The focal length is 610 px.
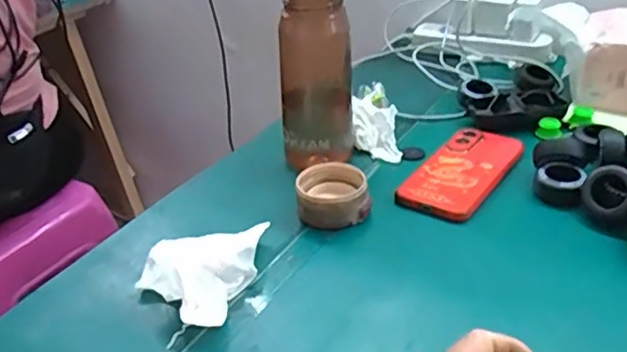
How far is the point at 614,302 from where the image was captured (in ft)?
1.58

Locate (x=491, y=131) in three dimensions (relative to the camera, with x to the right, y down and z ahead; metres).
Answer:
(0.203, -0.050, 0.699)

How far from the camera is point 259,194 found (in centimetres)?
59.3

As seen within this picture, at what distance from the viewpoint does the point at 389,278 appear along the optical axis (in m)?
0.51

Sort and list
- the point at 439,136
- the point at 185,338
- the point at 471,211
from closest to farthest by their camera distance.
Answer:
the point at 185,338 < the point at 471,211 < the point at 439,136

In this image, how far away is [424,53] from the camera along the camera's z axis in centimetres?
89.1

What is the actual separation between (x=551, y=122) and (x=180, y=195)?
0.42 m

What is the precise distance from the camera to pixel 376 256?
537 mm

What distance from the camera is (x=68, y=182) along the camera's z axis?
1.08 metres

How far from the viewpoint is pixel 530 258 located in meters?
0.52

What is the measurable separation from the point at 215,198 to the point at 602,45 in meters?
0.48

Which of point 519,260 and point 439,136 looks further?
point 439,136

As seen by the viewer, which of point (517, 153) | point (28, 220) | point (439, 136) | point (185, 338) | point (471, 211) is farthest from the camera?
point (28, 220)

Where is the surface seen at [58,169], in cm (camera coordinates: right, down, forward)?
(-43.1, -1.0, 103.3)

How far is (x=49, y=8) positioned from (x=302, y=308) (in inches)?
31.66

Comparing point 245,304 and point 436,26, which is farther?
point 436,26

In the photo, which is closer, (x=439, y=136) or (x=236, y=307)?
(x=236, y=307)

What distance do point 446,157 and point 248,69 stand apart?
3.411ft

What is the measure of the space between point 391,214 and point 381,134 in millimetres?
134

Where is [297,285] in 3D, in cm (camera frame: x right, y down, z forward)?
(-1.4, 9.1, 51.1)

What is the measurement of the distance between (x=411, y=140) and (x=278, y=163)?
0.568ft

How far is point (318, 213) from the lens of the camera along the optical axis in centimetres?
56.4

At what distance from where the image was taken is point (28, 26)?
1.01 metres
